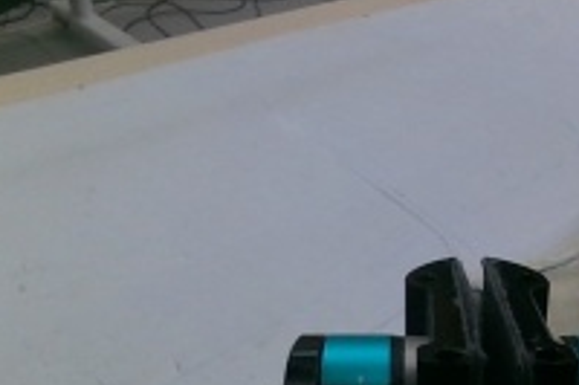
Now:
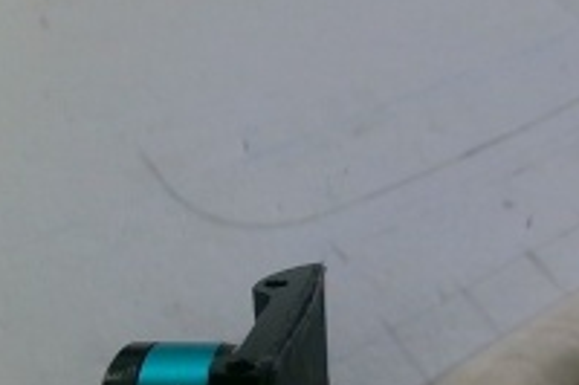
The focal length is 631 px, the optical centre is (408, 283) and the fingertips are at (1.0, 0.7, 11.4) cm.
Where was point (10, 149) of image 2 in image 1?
out of view
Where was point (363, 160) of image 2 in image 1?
[265, 366]
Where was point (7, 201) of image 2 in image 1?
out of view
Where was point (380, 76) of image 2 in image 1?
[278, 295]
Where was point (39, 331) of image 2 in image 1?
out of view
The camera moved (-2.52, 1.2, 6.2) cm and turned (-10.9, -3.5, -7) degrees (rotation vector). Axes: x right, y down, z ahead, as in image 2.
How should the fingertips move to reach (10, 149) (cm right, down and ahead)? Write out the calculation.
Match in image 1: out of view, so can't triangulate
Depth by eye: about 14.4 cm
Right of the camera = (x - centre x) * depth / focal length = (10 - 408) * 14.4 / 631 = -9.1 cm
Down from the camera = (y - centre y) * depth / focal length = (149 - 283) * 14.4 / 631 = -3.1 cm
From the fingertips = (right, down, depth) - fingertips = (-9.1, -3.1, 14.4) - (1.0, 0.7, 11.4) = (-10.1, -3.8, 3.0) cm
Between the fingers? no
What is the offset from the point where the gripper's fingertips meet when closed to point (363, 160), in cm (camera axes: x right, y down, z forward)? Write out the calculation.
Match in image 1: (265, 366)
Lens distortion: small
With the camera's turn undone = (265, 366) rotated by (10.9, 3.5, 7) degrees = (304, 230)
Disparity in y = 230 - 160 = 70 px
Pixels from centre = 230 - 283 = -53 px
Depth = (focal length * move down - pixels from centre * move ahead) / disparity = (631 * 1.2 - (-53) * 6.2) / 70 = (757.2 - (-328.6)) / 70 = 1085.8 / 70 = 15.5 cm
Right of the camera = (x - centre x) * depth / focal length = (363 - 408) * 15.5 / 631 = -1.1 cm
Down from the camera = (y - centre y) * depth / focal length = (160 - 283) * 15.5 / 631 = -3.0 cm
From the fingertips = (right, down, depth) - fingertips = (-1.1, -3.0, 15.5) - (1.0, 0.7, 11.4) = (-2.1, -3.7, 4.1) cm
Between the fingers? no
